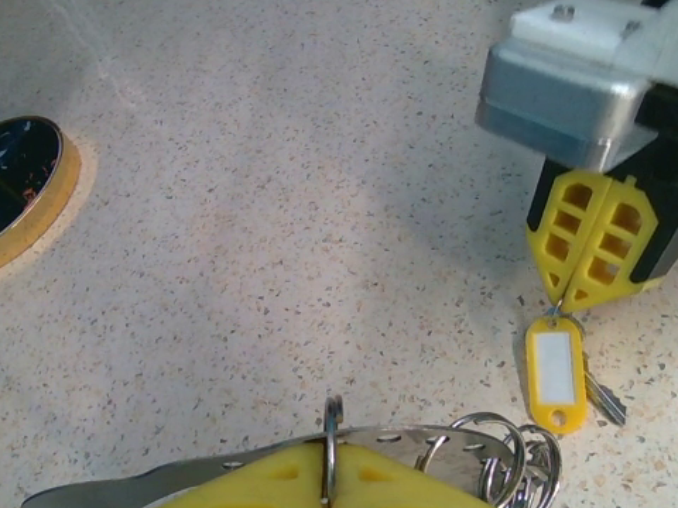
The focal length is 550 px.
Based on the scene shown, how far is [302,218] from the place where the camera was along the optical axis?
0.329 m

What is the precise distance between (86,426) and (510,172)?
267 millimetres

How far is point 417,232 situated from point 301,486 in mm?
233

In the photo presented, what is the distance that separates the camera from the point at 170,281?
0.329m

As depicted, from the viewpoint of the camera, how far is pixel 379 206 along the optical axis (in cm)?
31.7

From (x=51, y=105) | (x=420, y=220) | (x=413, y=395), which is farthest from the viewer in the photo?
(x=51, y=105)

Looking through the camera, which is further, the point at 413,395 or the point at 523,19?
the point at 413,395

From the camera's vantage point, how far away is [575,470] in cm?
21.2

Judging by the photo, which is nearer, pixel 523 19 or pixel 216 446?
pixel 523 19

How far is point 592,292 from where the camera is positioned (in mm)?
215

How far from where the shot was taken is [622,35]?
0.136 m

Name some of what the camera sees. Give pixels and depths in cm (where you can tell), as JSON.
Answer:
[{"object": "keyring", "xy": [492, 448]}, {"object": "yellow key", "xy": [554, 374], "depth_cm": 22.9}]

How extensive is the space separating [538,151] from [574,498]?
5.39 inches

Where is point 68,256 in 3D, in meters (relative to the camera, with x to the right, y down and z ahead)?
(-0.185, 0.002, 0.368)

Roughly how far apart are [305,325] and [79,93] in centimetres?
34.8

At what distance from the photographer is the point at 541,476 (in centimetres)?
21.2

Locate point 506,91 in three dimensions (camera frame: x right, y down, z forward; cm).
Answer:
(4.5, -4.4, 15.2)

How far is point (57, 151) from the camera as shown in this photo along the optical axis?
1.335 feet
